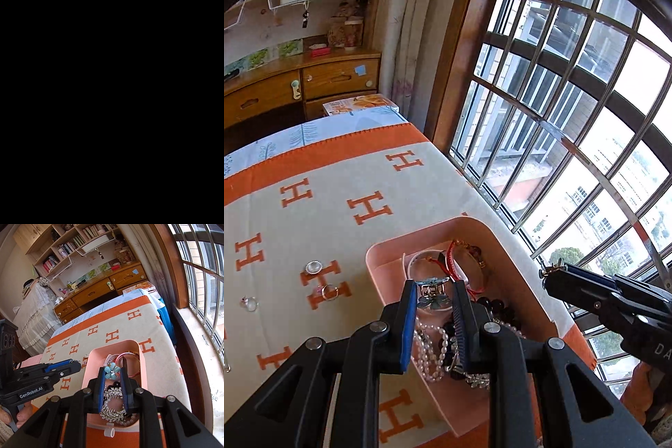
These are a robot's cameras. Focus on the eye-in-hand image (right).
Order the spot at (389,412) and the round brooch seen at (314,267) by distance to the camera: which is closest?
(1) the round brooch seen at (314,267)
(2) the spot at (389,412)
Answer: 2
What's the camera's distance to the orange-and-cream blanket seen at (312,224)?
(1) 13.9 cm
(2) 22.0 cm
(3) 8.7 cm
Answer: 2
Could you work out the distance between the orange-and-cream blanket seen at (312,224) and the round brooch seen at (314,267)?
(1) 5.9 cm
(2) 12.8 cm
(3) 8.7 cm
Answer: 1
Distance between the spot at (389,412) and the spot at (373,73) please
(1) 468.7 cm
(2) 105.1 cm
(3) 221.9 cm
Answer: 2
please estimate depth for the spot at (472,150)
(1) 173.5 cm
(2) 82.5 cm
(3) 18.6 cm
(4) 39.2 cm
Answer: 2
